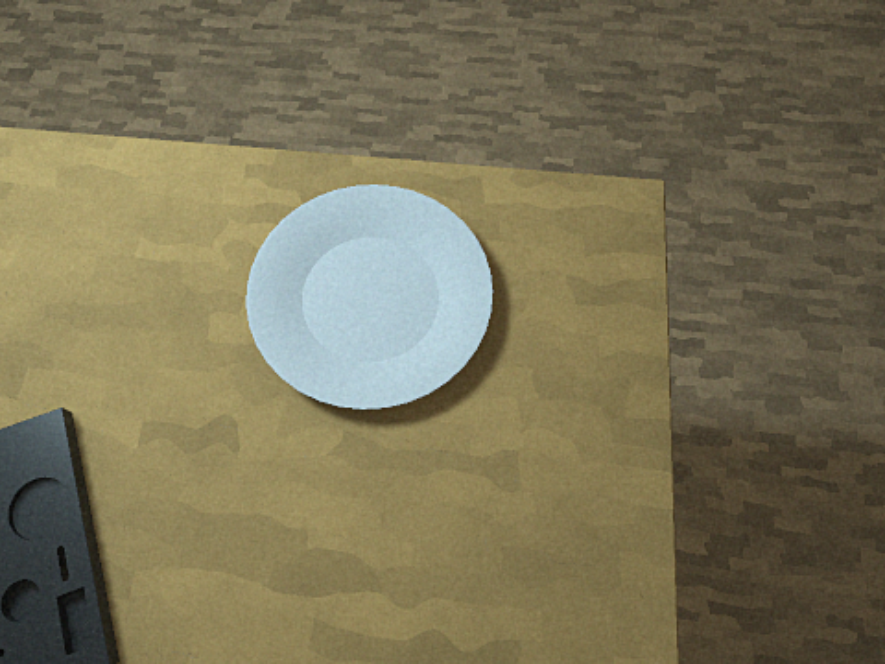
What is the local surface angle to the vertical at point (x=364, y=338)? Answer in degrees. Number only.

90

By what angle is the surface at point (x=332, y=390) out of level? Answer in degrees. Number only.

21

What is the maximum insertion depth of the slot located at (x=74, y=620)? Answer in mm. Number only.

11

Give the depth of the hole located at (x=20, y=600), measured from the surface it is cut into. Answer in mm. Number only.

11

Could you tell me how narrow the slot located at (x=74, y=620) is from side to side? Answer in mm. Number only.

21

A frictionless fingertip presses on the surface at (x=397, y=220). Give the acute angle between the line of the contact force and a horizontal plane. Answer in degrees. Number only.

69

